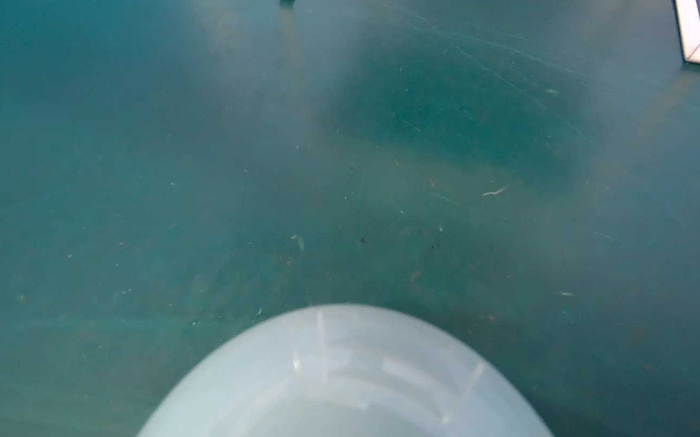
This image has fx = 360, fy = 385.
Query: Measure the surface at (180,128) to the surface at (101,353), straight line. Use a full sentence.
Result: From the surface at (180,128) to the surface at (101,353) it is 0.131 metres.
Query: Give me the depth of the surface at (531,318). Use a full sentence.
Result: The camera sees the surface at (531,318) at a depth of 0.153 metres.
Query: Please tell me the depth of the surface at (573,140) as seen from the camera. Use a full sentence.
Result: From where the picture was taken, the surface at (573,140) is about 0.210 metres away.
Query: Which is closest to the camera between the surface at (596,262) and the surface at (653,72)? Use a full sentence.
Result: Between the surface at (596,262) and the surface at (653,72), the one more in the foreground is the surface at (596,262).
Query: Tell me how far into the scene the surface at (209,344) sits, measured from the camera. Use a full sentence.
Result: The surface at (209,344) is at a depth of 0.148 metres.
Query: Estimate the camera's range to the surface at (180,128). Use a full sentence.
Result: The range from the camera to the surface at (180,128) is 0.224 metres.
